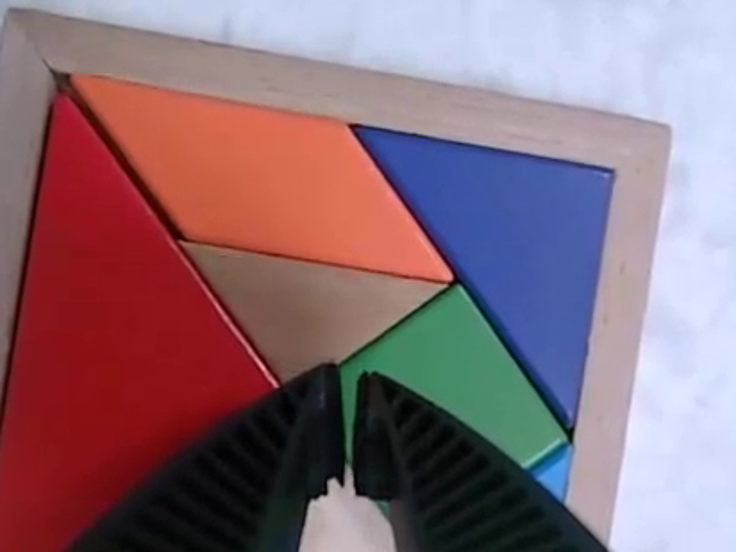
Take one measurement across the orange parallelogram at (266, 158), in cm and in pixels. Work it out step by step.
Physical size ≈ 2.5 cm
Edge pixels: (250, 248), (275, 109)
Apparent size = √((275 − 250)² + (248 − 109)²) = 141 px
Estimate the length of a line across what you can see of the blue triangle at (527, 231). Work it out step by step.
Physical size ≈ 3.3 cm
Edge pixels: (459, 280), (610, 172)
Apparent size = √((610 − 459)² + (280 − 172)²) = 186 px
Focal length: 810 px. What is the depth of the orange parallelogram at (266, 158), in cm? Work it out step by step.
Depth = focal length × physical size / apparent size = 810 × 2.5 / 141 = 14.4 cm
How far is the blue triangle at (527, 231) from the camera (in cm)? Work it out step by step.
Depth = focal length × physical size / apparent size = 810 × 3.3 / 186 = 14.4 cm
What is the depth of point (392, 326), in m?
0.14
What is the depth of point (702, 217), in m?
0.15
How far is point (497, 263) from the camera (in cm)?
14.3
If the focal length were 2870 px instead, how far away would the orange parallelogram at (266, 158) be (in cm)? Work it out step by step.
Depth = focal length × physical size / apparent size = 2870 × 2.5 / 141 = 50.9 cm
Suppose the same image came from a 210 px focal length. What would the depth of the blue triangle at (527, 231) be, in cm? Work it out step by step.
Depth = focal length × physical size / apparent size = 210 × 3.3 / 186 = 3.7 cm
